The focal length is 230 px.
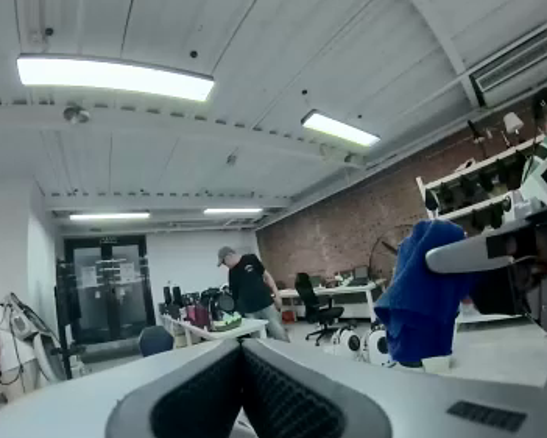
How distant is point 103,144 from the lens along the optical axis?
2.11m

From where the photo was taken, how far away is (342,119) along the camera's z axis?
2.85 m

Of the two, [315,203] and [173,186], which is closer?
[173,186]

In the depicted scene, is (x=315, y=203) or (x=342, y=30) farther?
(x=315, y=203)

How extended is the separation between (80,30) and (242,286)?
280.8 cm

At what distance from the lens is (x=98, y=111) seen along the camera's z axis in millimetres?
1614

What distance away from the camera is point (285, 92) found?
2191mm

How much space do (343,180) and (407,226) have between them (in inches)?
56.44

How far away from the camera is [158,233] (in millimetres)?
5140

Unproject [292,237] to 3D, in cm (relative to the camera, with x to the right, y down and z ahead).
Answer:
(45.2, 44.8, 563.7)

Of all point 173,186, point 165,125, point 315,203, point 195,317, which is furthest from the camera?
point 315,203

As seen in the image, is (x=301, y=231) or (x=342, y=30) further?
(x=301, y=231)

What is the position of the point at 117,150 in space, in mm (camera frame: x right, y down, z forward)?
(-1783, -820, 2306)

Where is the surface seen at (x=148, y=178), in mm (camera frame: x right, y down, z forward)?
(-1835, -619, 3151)

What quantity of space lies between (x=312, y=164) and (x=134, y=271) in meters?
4.43

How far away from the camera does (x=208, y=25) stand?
1.31 metres

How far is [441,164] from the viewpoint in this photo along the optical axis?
3.22 meters

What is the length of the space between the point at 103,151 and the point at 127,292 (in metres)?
3.52

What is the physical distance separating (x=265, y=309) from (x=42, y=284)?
3034 mm

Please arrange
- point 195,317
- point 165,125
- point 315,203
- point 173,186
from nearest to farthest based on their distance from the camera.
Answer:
1. point 165,125
2. point 195,317
3. point 173,186
4. point 315,203

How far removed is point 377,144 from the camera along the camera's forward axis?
3.75 meters

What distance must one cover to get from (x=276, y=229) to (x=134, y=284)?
3703 mm

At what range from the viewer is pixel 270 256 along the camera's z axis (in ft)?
20.41
